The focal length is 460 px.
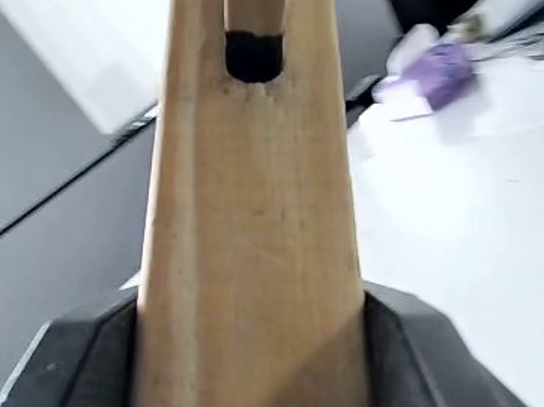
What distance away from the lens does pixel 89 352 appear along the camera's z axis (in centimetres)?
6.3

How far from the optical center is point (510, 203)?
41.8 cm

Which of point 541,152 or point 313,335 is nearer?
point 313,335

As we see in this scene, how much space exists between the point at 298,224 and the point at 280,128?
2.2 centimetres

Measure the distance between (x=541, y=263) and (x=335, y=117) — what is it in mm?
299

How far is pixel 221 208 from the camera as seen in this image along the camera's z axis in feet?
0.288

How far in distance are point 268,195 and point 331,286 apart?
0.071 feet

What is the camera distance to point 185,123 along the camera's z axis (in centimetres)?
9.5

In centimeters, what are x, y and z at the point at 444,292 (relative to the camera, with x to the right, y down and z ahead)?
(13.8, 7.1, 36.2)

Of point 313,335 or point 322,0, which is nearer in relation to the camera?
point 313,335

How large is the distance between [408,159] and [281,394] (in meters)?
0.603

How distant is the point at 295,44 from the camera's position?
10.5cm

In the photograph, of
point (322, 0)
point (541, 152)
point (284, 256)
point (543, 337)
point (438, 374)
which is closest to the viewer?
point (438, 374)

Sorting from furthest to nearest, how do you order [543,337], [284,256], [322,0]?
[543,337]
[322,0]
[284,256]

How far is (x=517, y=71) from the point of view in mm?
674

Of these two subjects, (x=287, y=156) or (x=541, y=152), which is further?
(x=541, y=152)

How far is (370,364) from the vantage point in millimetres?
77

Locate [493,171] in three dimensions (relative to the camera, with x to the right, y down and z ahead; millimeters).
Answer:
(227, -31, 482)

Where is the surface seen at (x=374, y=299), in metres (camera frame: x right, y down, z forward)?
(0.019, 0.017, 0.081)

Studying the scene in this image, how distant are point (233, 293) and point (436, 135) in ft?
2.068

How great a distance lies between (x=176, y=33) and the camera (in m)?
0.105

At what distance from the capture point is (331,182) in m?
0.093

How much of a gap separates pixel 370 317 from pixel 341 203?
23mm
